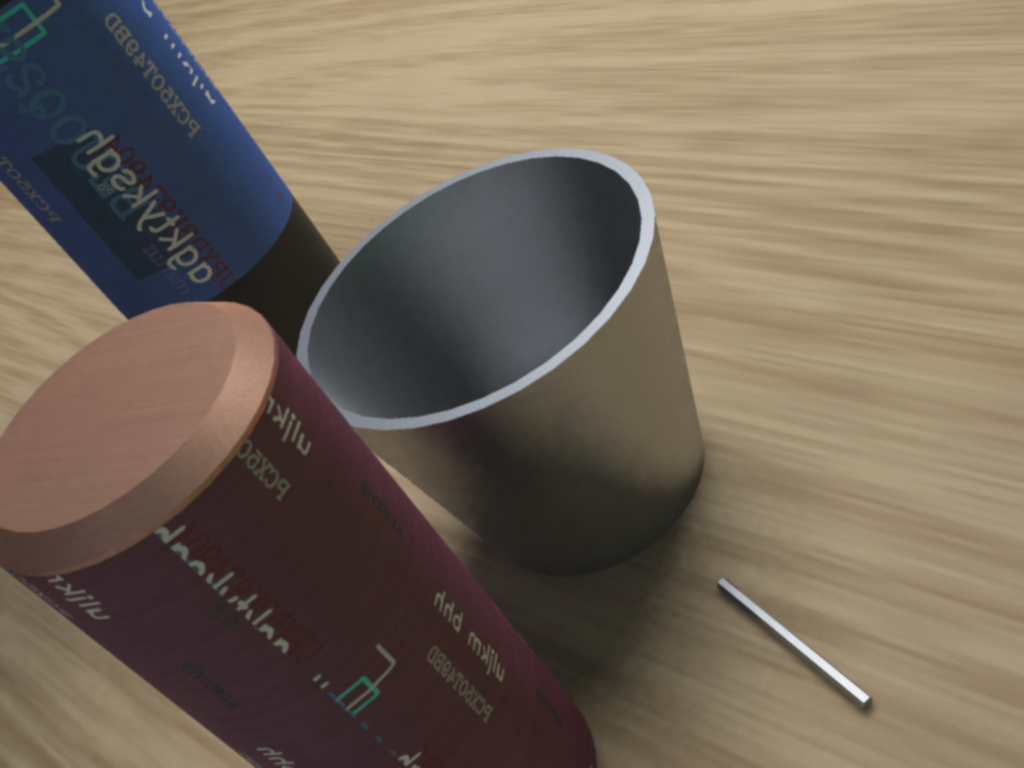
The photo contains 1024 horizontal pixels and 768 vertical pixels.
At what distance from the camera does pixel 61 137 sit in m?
0.338

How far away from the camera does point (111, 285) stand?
1.251 feet

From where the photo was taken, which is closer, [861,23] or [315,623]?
[315,623]

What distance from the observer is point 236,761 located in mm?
291

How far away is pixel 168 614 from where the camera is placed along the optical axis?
159mm

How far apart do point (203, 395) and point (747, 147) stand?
26.3cm

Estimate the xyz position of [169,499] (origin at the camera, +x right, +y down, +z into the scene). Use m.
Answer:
(-0.046, 0.016, 0.150)

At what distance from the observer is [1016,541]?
238 mm

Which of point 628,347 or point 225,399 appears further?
point 628,347

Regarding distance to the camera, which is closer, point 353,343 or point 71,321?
point 353,343

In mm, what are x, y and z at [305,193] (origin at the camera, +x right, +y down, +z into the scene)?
(-92, -85, 499)

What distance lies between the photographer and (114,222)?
0.359 metres

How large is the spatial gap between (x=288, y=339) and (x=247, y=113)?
23.8 centimetres

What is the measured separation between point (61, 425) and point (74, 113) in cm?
19.7

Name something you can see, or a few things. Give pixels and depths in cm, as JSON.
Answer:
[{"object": "cup", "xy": [493, 319], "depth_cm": 30.9}]

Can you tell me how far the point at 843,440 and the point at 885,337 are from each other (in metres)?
0.035

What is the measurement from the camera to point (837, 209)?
0.335 metres

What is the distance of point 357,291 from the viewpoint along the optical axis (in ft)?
0.941
